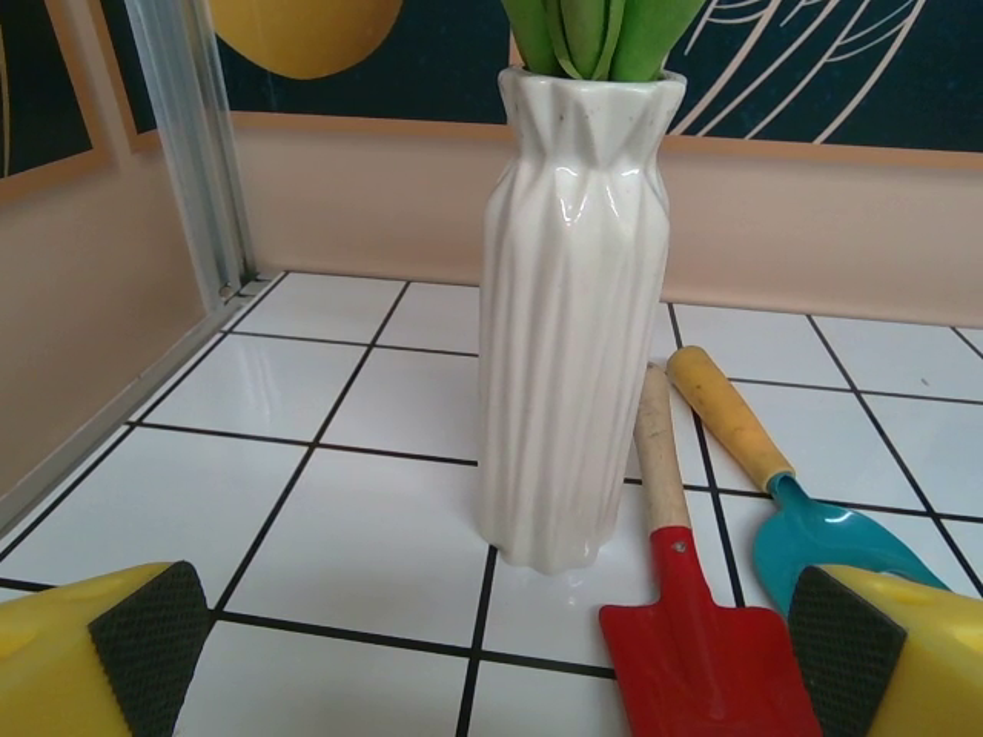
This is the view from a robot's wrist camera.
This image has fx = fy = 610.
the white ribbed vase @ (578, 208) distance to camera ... 16 cm
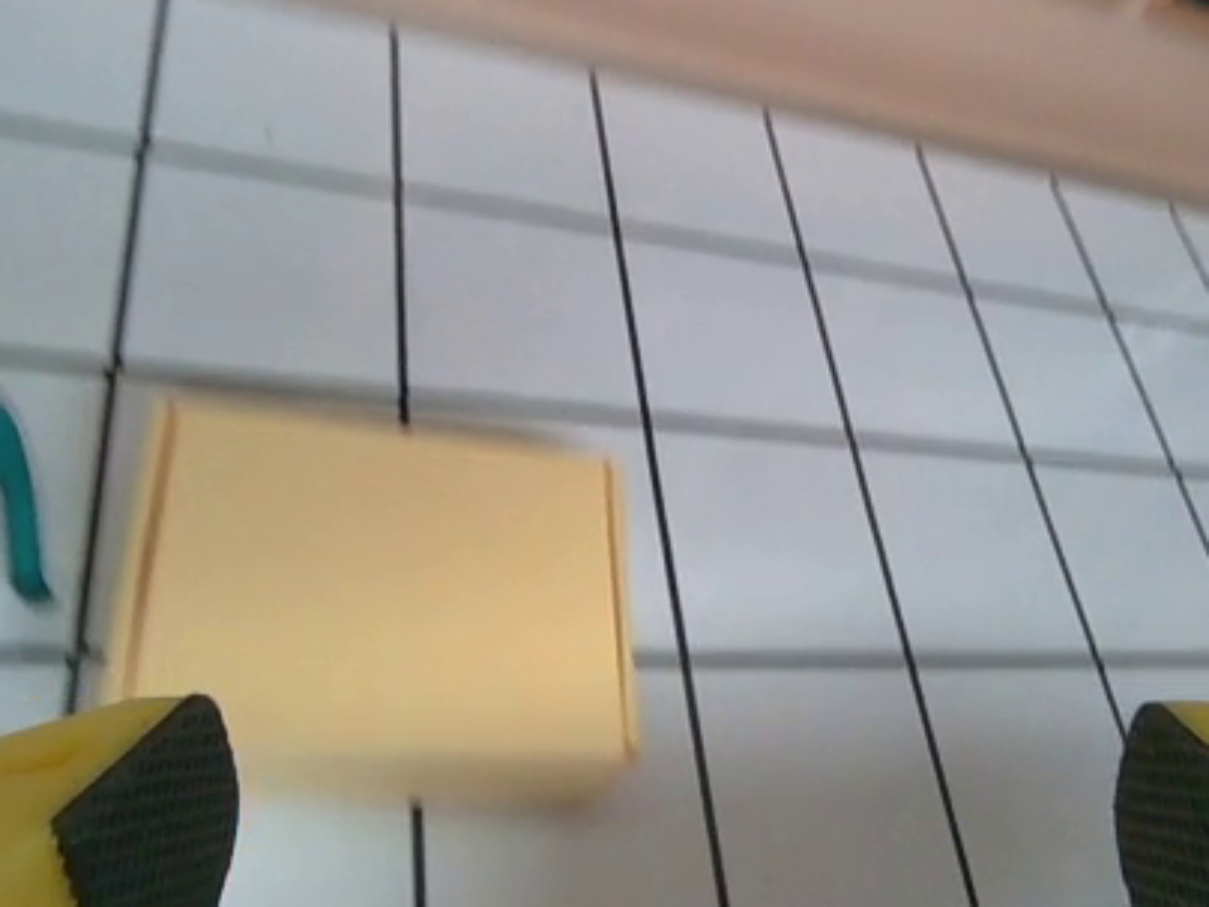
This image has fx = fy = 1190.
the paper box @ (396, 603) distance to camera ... 35 cm
